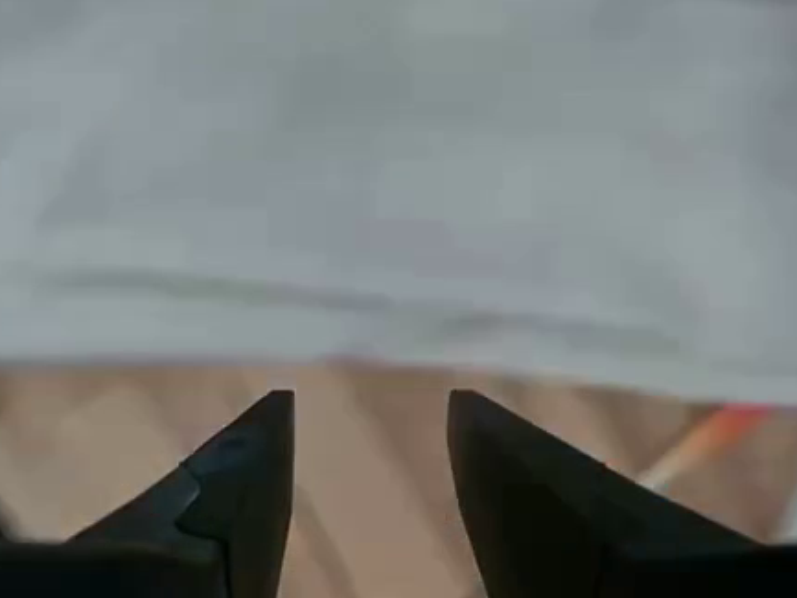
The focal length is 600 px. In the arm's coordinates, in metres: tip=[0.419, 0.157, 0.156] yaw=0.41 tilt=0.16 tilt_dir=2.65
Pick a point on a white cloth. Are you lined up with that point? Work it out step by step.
White cloth: at (519, 177)
Going straight down, the gripper lands at: (383, 273)
Gap right in the picture: about 0.056 m
Gap up in the picture: about 0.042 m
Picture right, in the arm's axes = (cos(yaw), sin(yaw)) = (cos(0.41), sin(0.41)) = (0.917, 0.399)
Picture up, in the arm's axes = (-sin(yaw), cos(yaw)) = (-0.399, 0.917)
Move = gap right * picture right + gap up * picture up = 0.056 * (0.917, 0.399) + 0.042 * (-0.399, 0.917) = (0.035, 0.061) m
Target = tip + move = (0.419, 0.157) + (0.035, 0.061) = (0.454, 0.218) m
Distance to move = sqrt(0.035^2 + 0.061^2) = 0.070 m
Lined up (within 0.02 m)? 0.070 >= 0.02, so no
